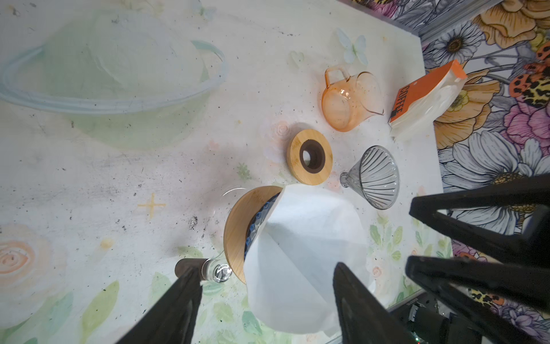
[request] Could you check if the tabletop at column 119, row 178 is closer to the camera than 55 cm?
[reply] yep
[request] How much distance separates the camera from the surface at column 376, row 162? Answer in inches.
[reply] It's roughly 15.3 in from the lens.
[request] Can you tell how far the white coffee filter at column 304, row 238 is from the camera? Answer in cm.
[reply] 19.9 cm, roughly.
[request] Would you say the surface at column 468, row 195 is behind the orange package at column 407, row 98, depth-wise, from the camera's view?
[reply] nope
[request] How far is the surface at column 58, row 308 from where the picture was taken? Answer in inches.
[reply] That's 8.6 in.
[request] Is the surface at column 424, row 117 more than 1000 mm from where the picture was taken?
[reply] nope
